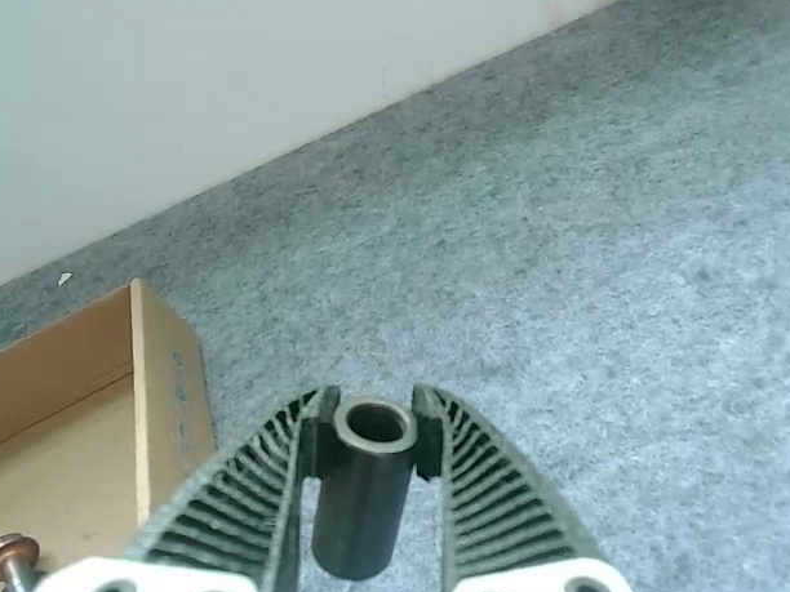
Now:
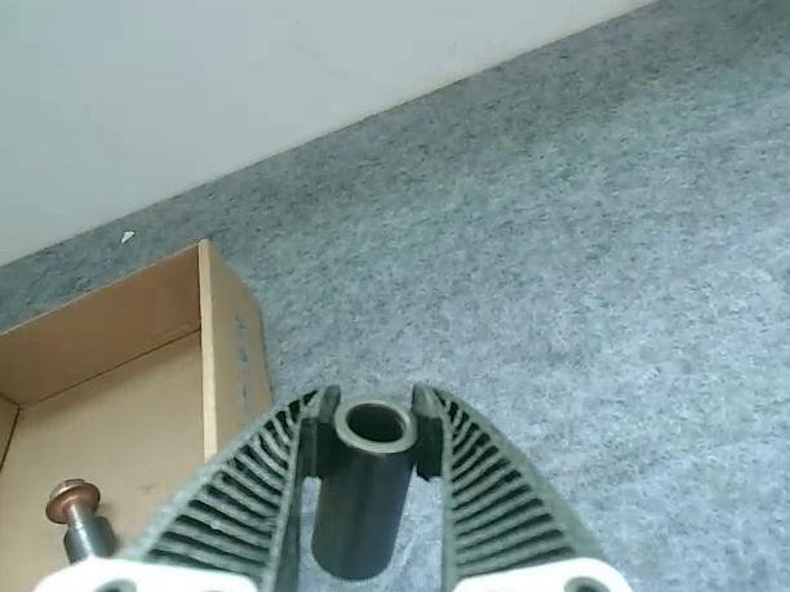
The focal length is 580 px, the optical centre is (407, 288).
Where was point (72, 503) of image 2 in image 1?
[10, 559]
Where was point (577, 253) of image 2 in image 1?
[506, 268]
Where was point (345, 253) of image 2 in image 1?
[284, 282]
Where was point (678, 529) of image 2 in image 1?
[606, 531]
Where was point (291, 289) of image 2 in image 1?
[231, 322]
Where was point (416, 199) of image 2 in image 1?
[352, 224]
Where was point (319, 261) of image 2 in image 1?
[259, 291]
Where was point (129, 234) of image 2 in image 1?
[67, 275]
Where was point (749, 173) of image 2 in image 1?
[661, 182]
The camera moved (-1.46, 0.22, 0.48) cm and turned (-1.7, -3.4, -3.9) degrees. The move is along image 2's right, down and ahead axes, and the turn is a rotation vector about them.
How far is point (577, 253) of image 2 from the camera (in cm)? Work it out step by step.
In image 1: (506, 268)
Lens distortion: small
With the camera's turn undone = (506, 268) rotated by (1.7, 3.4, 3.9) degrees = (544, 258)
Parallax in x = 544 - 577 = -33 px
Pixels from centre = 544 - 407 = 137 px
Depth = (focal length * move right - pixels from centre * move ahead) / parallax = (580 * (-1.46) - 137 * 0.48) / (-33) = (-846.8 - 65.76) / (-33) = -912.56 / (-33) = 27.7 cm
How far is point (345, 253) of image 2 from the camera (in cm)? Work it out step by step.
In image 1: (284, 282)
Lens distortion: small
With the camera's turn undone = (284, 282) rotated by (1.7, 3.4, 3.9) degrees = (321, 258)
Parallax in x = 321 - 345 = -24 px
Pixels from centre = 321 - 407 = -86 px
Depth = (focal length * move right - pixels from centre * move ahead) / parallax = (580 * (-1.46) - (-86) * 0.48) / (-24) = (-846.8 - (-41.28)) / (-24) = -805.52 / (-24) = 33.6 cm
